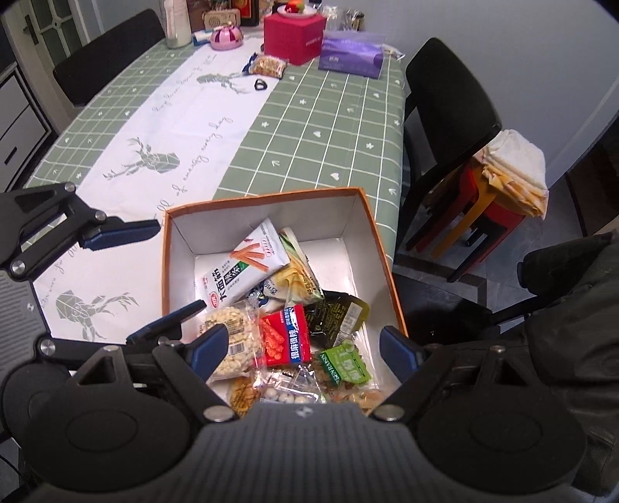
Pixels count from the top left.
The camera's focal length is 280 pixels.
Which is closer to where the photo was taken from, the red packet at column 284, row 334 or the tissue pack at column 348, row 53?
the red packet
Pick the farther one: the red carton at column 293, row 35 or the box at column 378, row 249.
the red carton
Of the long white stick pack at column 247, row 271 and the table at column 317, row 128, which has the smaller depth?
the long white stick pack
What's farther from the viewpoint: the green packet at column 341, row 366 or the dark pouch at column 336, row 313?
the dark pouch
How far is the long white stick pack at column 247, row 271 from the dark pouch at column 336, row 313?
12.0 cm
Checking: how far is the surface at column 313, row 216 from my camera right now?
34.5 cm
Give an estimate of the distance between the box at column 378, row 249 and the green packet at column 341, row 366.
13.0 cm
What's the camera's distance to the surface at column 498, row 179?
68.2 cm
